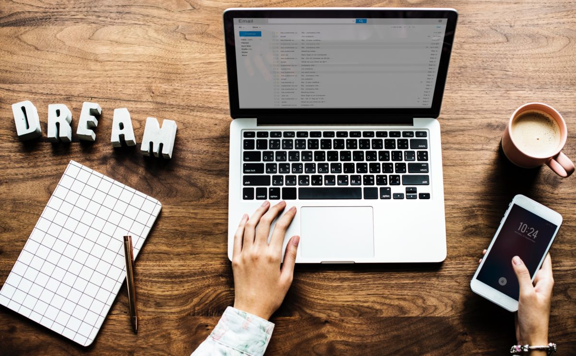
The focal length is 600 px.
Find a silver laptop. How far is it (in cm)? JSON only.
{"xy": [341, 127], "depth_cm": 89.2}
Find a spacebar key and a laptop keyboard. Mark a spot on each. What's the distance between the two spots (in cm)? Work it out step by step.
Spacebar key: pixel (329, 193), depth ~ 87.1 cm
Laptop keyboard: pixel (335, 164), depth ~ 88.1 cm
Gap in the image plane ~ 4.2 cm
Depth gap = 88.1 - 87.1 = 1.0 cm
Straight-line distance = sqrt(gap in the image plane**2 + depth gap**2) = sqrt(4.2**2 + 1.0**2) = 4.3 cm
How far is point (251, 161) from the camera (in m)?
0.88
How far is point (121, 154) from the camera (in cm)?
90.7
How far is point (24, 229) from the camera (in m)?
0.89
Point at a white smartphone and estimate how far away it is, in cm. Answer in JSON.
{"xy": [513, 241], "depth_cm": 86.1}
